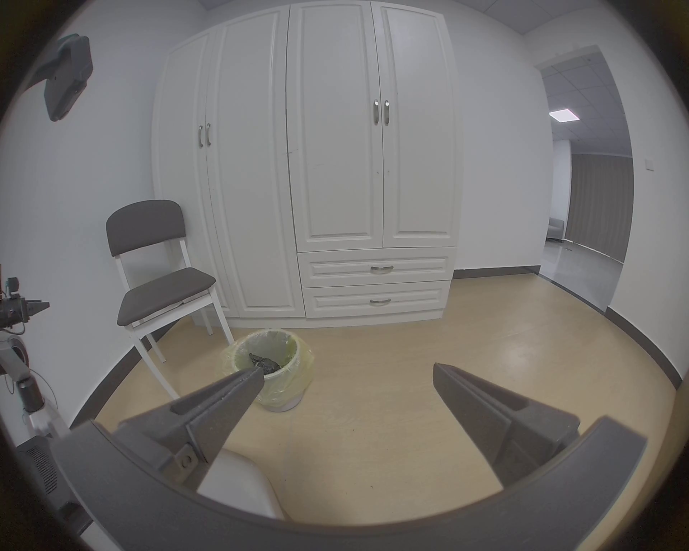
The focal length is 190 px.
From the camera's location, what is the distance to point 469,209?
129.0 cm

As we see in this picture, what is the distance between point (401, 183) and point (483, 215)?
3.588 ft

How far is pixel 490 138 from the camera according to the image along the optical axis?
3.419 feet

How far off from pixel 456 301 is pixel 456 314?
186 mm

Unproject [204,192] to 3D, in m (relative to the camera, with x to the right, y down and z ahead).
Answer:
(-0.662, -0.393, 0.708)

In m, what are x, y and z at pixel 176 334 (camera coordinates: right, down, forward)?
(-1.099, 0.384, 0.924)

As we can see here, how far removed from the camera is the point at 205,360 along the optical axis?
76.3 centimetres

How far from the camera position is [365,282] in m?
0.919

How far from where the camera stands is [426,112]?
609 mm

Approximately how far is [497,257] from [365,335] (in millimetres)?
1534

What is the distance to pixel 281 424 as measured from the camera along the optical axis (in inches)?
20.39

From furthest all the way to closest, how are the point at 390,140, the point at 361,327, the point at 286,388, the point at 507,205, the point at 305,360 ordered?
the point at 507,205 → the point at 361,327 → the point at 390,140 → the point at 305,360 → the point at 286,388

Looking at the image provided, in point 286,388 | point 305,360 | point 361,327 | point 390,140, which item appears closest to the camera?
point 286,388

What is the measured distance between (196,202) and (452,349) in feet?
4.746

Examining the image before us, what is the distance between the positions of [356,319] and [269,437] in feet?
2.273

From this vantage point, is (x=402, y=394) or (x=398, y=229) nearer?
(x=402, y=394)

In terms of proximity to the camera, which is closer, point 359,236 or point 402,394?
point 402,394

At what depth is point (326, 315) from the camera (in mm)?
989

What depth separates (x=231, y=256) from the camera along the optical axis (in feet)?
2.756

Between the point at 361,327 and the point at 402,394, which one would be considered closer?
the point at 402,394

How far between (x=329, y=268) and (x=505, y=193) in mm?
1659

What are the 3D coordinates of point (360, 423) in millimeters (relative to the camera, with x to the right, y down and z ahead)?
(56, 497, 527)

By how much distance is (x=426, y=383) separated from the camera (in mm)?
652
